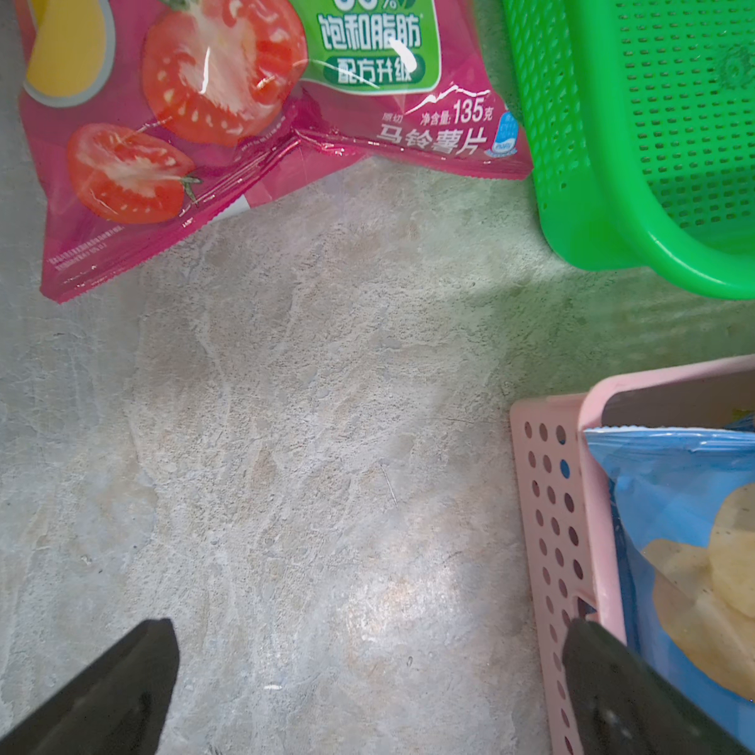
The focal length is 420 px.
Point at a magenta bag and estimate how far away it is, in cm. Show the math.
Position in the image: (194, 106)
Edges: (31, 151), (498, 96)
Span in pixels = √((498 − 31)² + (151 − 96)²) = 470 px
Actual span ≈ 16.6 cm
Depth = focal length × actual span ÷ span in pixels = 420 × 16.6 ÷ 470 = 14.8 cm
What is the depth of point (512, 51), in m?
0.237
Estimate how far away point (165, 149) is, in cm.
14.4
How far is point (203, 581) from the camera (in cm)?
21.4
